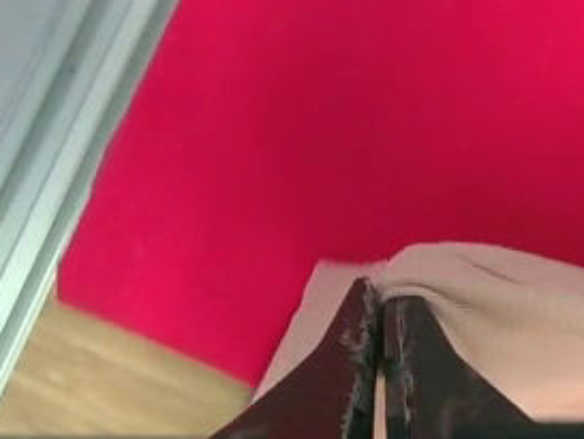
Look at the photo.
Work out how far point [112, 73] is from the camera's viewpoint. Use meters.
Point [112, 73] sits about 0.354 meters away.
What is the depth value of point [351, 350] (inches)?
Close to 4.4 inches.
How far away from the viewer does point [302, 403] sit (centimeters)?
Around 9.3 centimeters.
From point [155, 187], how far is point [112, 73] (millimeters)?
I get 71 millimeters.
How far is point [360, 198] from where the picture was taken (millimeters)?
297 millimeters, roughly.
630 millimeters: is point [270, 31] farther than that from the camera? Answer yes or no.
No.
